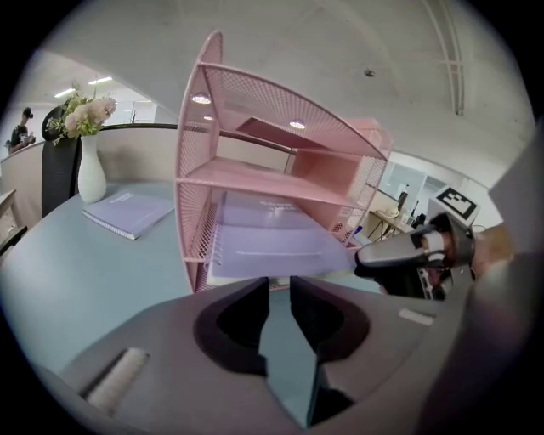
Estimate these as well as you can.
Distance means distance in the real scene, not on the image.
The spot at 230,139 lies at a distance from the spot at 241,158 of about 10.1 centimetres.
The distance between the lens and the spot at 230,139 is 51.5 centimetres.
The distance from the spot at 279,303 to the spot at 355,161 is 27.8 centimetres.
